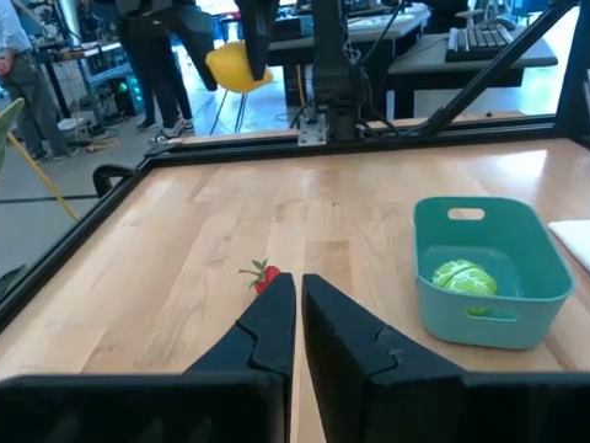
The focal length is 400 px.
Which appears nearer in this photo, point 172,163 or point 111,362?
point 111,362

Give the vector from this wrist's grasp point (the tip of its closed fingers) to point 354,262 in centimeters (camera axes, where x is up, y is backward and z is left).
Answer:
(-2.4, -31.9, -6.1)

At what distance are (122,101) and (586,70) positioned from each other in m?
4.357

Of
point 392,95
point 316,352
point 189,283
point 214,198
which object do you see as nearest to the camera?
point 316,352

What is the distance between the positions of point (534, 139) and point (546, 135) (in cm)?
2.0

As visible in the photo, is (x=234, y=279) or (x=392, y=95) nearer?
(x=234, y=279)

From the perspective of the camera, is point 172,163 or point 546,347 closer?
point 546,347

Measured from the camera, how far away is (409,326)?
343 millimetres

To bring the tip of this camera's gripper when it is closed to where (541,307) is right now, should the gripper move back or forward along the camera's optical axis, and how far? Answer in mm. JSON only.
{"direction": "forward", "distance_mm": 172}

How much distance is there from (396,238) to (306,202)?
0.146 m

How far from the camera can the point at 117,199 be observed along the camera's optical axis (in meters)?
0.608

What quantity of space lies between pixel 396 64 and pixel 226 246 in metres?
0.787

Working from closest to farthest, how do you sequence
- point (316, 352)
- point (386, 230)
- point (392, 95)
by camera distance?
point (316, 352) < point (386, 230) < point (392, 95)

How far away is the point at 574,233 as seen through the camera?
1.397 ft

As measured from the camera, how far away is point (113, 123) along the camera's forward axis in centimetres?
410.7

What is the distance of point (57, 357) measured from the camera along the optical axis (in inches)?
13.27

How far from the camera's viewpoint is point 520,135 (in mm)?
680

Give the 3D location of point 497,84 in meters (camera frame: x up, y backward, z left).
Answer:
(0.316, -0.953, -0.463)

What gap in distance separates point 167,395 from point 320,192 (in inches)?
21.64

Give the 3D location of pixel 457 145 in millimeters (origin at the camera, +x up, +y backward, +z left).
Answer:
(126, -687, -270)

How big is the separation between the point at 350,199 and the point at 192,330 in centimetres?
28.9

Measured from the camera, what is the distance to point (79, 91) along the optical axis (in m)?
3.599

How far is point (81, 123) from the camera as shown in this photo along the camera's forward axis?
3.602m

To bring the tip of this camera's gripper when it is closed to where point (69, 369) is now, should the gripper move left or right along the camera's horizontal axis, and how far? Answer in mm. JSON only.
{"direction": "left", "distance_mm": 195}

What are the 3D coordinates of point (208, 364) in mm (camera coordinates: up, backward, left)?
(-22, -59, 13)

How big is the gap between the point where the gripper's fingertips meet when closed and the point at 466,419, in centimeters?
7.3

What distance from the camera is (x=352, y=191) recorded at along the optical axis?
574 mm
